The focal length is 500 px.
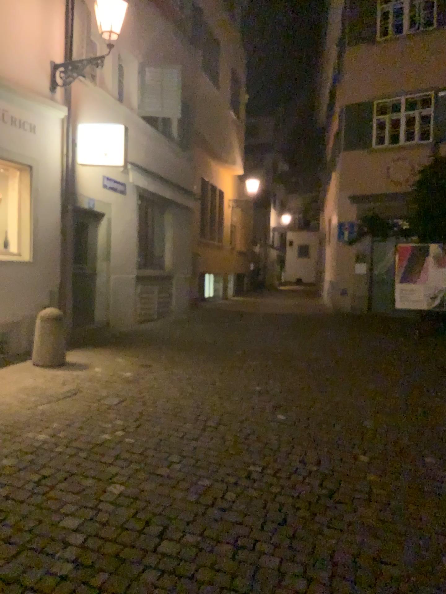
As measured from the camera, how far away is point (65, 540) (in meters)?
2.54

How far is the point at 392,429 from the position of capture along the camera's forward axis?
461 centimetres

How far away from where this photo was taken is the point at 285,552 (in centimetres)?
258

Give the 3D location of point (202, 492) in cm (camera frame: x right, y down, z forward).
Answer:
(-12, 125, 313)

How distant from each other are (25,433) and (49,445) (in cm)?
31

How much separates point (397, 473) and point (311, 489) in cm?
80

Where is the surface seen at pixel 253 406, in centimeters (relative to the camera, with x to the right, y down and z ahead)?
(31, 114, 496)

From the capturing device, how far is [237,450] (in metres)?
3.83

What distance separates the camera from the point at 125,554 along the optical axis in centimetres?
246

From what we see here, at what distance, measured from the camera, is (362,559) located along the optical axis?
259cm

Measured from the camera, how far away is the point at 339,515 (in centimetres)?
300

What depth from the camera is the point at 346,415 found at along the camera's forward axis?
16.1 ft

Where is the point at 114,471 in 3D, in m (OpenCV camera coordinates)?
(-0.71, 1.19, 3.32)

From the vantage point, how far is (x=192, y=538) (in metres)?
2.63
